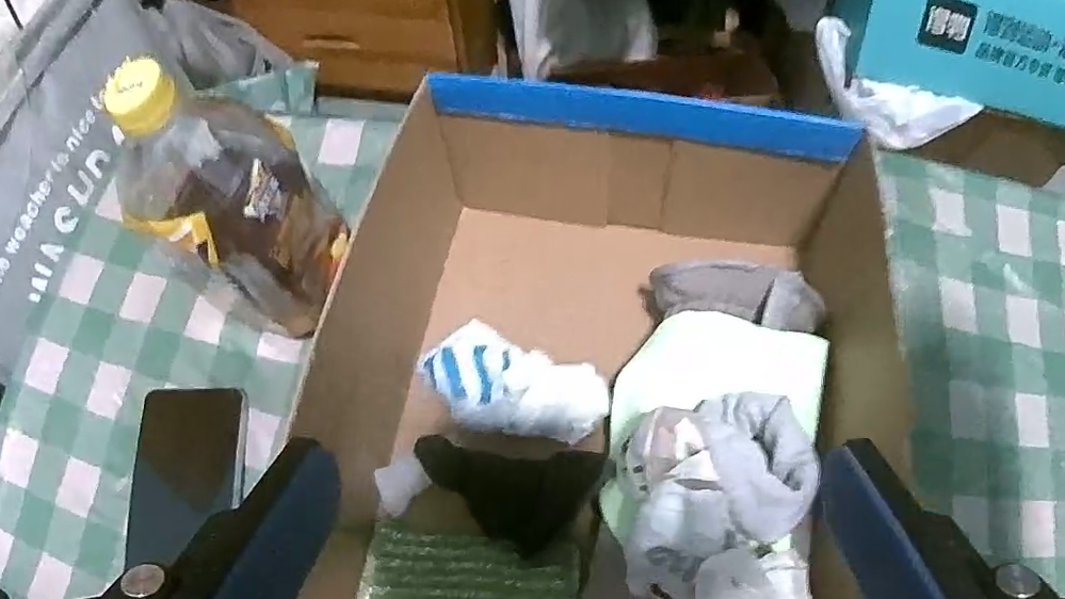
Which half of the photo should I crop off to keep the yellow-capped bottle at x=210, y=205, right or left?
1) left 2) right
2
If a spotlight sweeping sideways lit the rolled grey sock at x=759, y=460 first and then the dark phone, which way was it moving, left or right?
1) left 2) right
1
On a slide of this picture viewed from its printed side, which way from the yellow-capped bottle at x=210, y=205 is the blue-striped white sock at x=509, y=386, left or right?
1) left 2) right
2
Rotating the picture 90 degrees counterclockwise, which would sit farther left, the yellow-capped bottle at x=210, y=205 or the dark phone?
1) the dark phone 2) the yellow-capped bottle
2
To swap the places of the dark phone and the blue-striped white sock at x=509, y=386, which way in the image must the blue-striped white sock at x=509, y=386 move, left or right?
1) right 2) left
2
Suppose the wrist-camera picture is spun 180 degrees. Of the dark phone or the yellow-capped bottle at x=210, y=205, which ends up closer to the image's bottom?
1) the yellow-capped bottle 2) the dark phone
1
